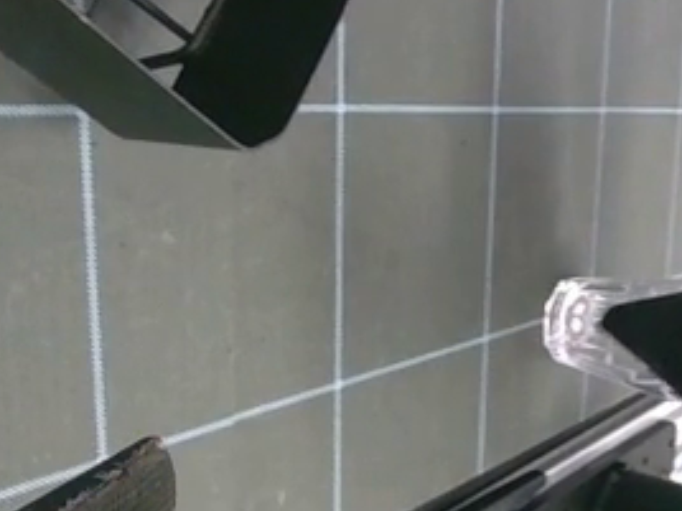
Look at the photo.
(1) I want the depth gap: how far behind the point at (90,13) is the point at (225,418) (inches)? Digits only.
Solution: 2
(2) Taking 30 in as the threshold, is the point at (650,16) beyond it from the camera? (Y/N)
Solution: N
(3) Tell me: the point at (375,209) or the point at (642,227), which is nearer the camera?
Solution: point at (375,209)
(4) Tell me if the point at (105,1) is farther away than the point at (250,369). (Y/N)
Solution: N
